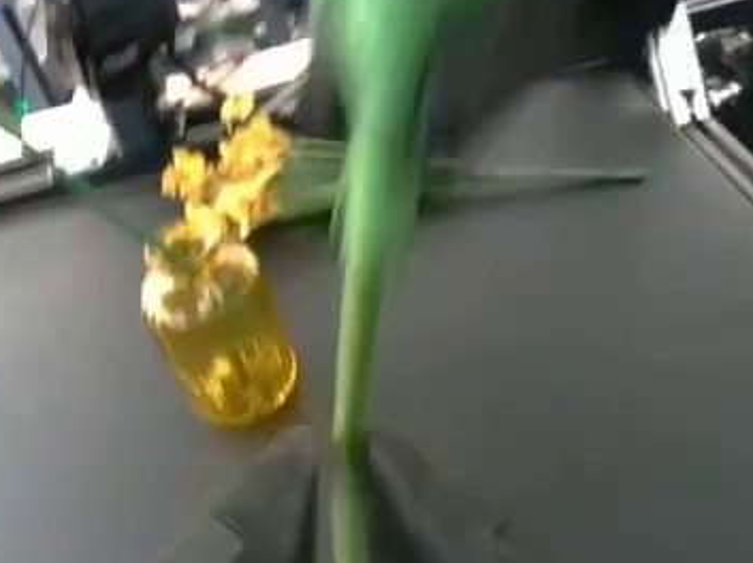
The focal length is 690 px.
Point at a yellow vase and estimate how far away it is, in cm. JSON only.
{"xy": [207, 306], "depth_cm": 31.1}
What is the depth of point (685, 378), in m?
0.305
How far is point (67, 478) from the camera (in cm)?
35.9
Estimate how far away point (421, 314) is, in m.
0.375
